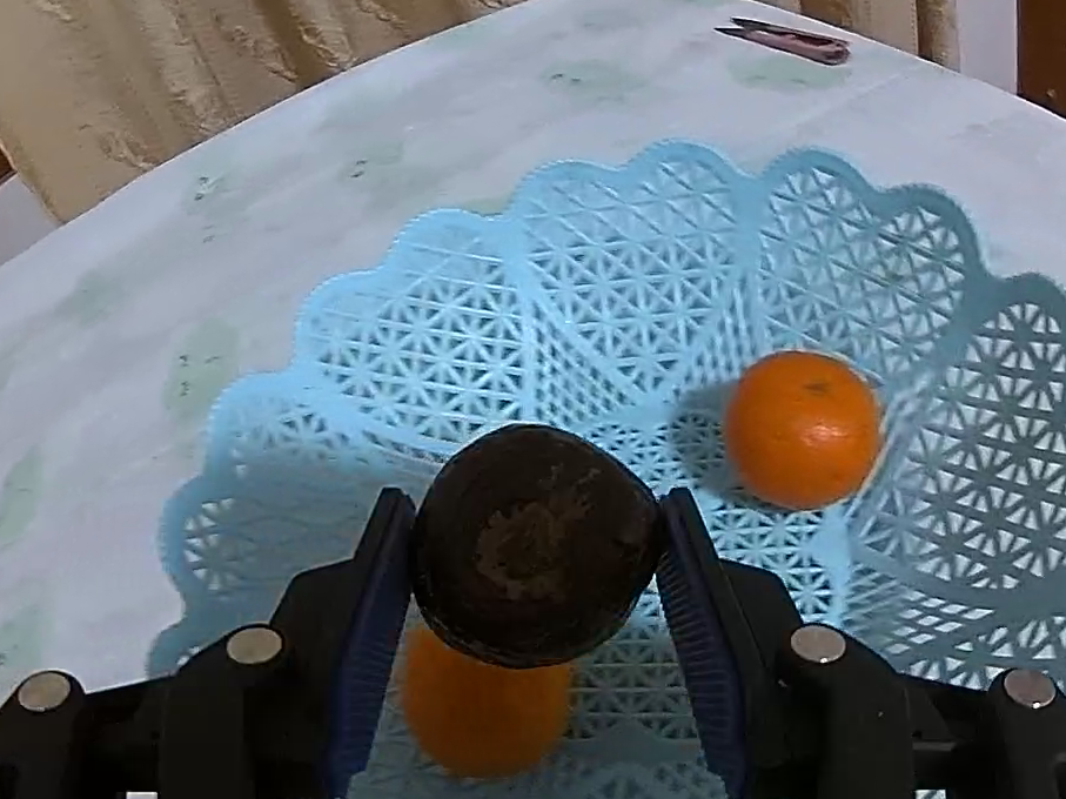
If a sideways scanning beam hits the orange at (802, 425) after the dark brown round fruit at (534, 536), is it travelling toward the right or left?
Answer:
right
If the orange at (802, 425) and the dark brown round fruit at (534, 536) swapped places, on which side of the orange at (802, 425) would the dark brown round fruit at (534, 536) then be in the image, right or left?
Answer:
right
